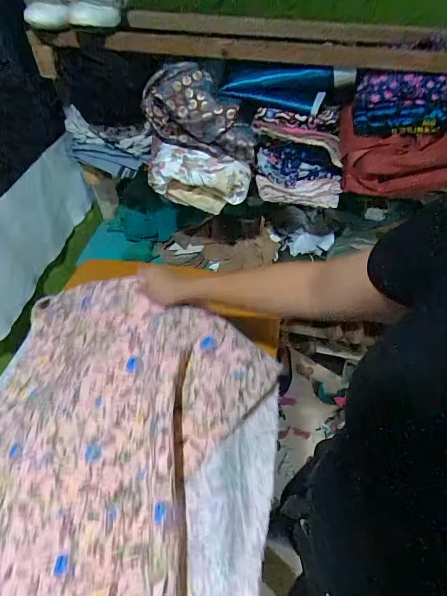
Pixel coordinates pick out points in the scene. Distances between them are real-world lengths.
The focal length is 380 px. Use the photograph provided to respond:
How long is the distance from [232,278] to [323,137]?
0.391 metres

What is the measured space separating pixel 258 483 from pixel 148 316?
1.010 feet

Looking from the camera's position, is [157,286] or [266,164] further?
[266,164]

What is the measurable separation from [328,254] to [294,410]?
0.654 m

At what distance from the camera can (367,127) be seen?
2.222 feet

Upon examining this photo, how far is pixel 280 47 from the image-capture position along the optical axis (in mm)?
694

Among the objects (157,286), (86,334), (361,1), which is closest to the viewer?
(157,286)

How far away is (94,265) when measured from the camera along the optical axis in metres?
0.896

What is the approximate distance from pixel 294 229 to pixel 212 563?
79.3 cm

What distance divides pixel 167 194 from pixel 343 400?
1.005m

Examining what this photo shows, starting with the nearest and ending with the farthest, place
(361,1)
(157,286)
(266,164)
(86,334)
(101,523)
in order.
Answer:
(101,523), (157,286), (86,334), (266,164), (361,1)

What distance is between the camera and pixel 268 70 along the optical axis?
2.249 feet

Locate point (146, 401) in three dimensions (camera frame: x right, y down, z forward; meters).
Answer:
(-0.113, 0.152, 0.551)

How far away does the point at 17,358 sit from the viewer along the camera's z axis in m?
0.694

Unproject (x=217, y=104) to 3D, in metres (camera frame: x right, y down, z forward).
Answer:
(-0.011, -0.360, 0.699)

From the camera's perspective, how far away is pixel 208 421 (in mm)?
534

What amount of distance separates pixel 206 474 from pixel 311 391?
997 mm

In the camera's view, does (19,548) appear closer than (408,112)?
Yes

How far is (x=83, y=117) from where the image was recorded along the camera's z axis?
822mm

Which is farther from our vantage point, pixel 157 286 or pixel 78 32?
pixel 78 32

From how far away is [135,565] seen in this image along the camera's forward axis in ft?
1.478

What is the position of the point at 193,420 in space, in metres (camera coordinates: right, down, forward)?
(-0.044, 0.180, 0.549)

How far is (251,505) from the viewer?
1.680 feet
